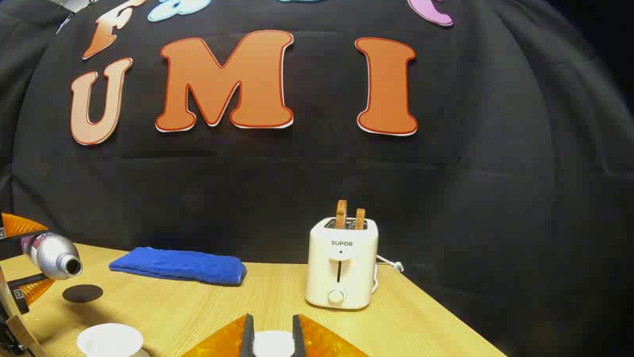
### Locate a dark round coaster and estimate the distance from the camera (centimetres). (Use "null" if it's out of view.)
(83, 293), 30 cm

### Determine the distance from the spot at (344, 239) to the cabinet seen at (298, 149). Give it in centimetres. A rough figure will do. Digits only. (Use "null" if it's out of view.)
null

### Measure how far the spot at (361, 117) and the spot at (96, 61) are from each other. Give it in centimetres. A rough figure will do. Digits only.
99

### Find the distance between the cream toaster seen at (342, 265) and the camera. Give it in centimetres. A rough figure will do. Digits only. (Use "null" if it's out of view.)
41

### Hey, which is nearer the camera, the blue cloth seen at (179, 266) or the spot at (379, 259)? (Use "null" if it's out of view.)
blue cloth seen at (179, 266)

